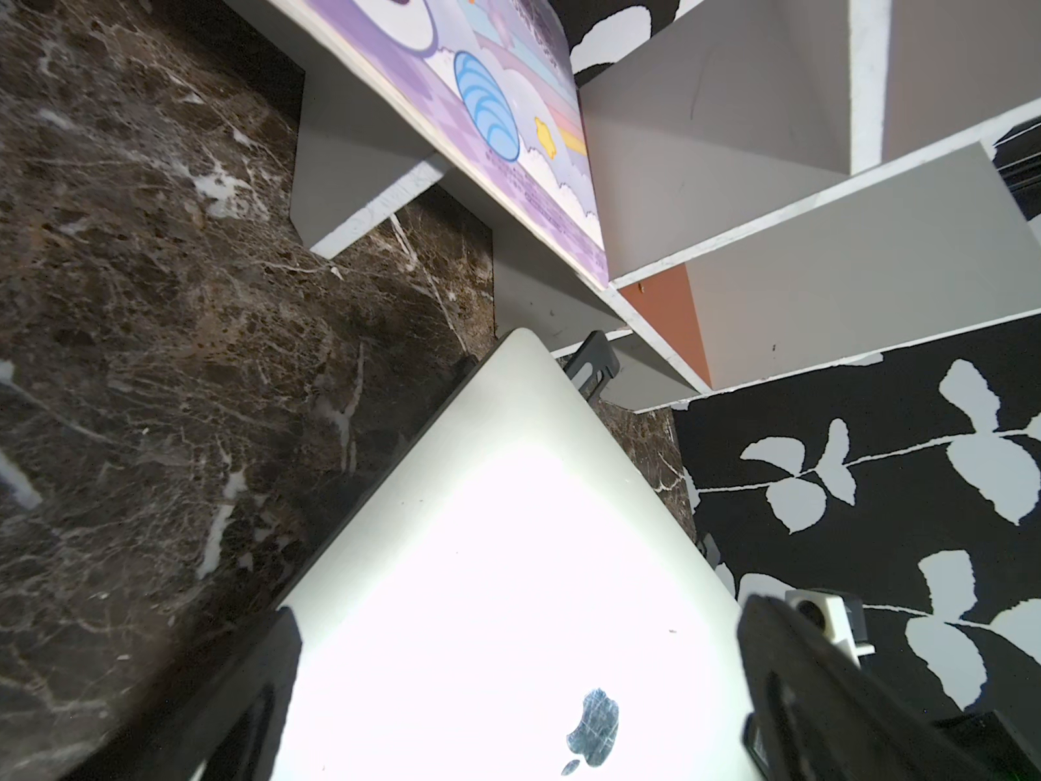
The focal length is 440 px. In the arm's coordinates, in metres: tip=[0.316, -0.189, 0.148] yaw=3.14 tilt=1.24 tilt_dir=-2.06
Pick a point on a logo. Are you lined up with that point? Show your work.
Logo: pixel (589, 741)
Going straight down, the gripper lands at: (223, 638)
Offset right in the picture ≈ 0.136 m
Offset up in the picture ≈ -0.038 m
Picture right, in the arm's axes = (cos(yaw), sin(yaw)) = (cos(3.14), sin(3.14)) = (-1.000, 0.002)
Picture up, in the arm's axes = (-sin(yaw), cos(yaw)) = (-0.002, -1.000)
Move = offset right × picture right + offset up × picture up = 0.136 × (-1.000, 0.002) + (-0.038) × (-0.002, -1.000) = (-0.136, 0.038) m
Target = tip + move = (0.316, -0.189) + (-0.136, 0.038) = (0.180, -0.151) m
Length of the move = √((-0.136)² + 0.038²) = 0.141 m
Lined up (within 0.02 m)? 0.141 ≥ 0.02, so no
